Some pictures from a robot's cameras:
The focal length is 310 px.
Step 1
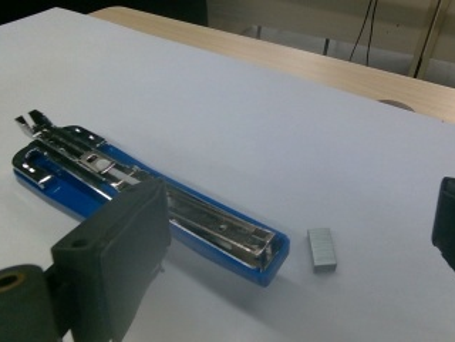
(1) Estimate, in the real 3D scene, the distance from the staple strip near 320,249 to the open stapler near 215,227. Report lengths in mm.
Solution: About 62 millimeters.
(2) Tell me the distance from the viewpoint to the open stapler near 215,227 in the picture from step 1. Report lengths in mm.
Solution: About 151 millimeters.
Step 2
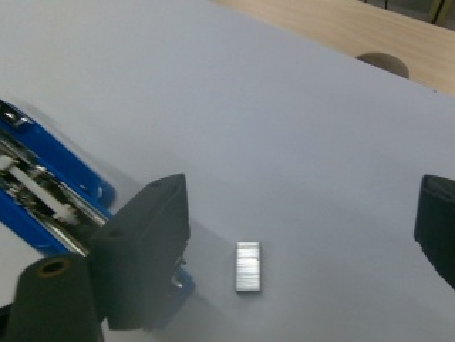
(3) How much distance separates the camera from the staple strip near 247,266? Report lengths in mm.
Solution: About 158 millimeters.
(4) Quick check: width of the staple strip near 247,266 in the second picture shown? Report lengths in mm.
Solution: About 12 millimeters.
